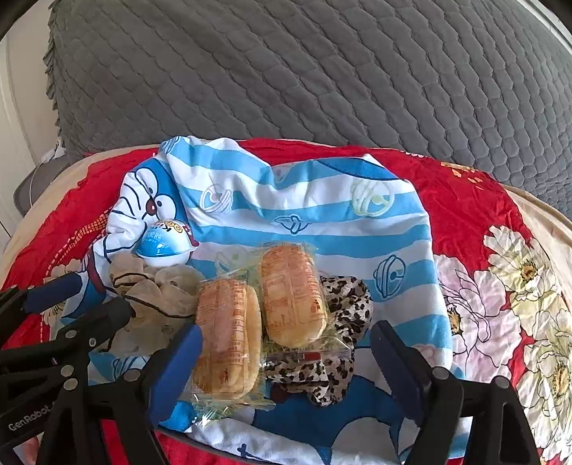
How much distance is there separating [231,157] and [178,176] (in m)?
0.056

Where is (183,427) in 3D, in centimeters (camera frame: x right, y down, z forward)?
(-6.4, 11.6, 10.0)

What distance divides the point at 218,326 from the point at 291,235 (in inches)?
4.99

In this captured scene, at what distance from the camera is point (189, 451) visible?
10.9cm

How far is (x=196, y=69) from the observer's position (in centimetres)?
36.8

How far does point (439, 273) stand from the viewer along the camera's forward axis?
0.203 metres

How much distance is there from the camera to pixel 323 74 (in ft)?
1.195

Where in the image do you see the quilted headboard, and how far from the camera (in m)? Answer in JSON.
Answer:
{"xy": [329, 63], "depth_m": 0.349}

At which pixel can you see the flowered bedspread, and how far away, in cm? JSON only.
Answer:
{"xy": [487, 259], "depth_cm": 20.2}

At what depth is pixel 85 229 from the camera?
24.5 cm

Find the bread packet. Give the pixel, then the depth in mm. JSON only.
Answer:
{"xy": [255, 311], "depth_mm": 134}

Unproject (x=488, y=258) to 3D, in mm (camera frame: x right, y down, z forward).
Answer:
(231, 22, 203)

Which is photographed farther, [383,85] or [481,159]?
[481,159]

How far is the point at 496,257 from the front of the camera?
7.86 inches

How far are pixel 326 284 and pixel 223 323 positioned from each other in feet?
0.276

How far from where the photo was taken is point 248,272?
0.506 feet

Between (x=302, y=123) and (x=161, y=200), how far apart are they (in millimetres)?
308

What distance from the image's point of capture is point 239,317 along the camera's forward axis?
0.124 metres

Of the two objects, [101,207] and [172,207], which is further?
[101,207]

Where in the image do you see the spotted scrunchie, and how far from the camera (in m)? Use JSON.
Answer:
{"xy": [341, 306], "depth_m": 0.157}

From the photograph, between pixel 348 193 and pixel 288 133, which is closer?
pixel 348 193
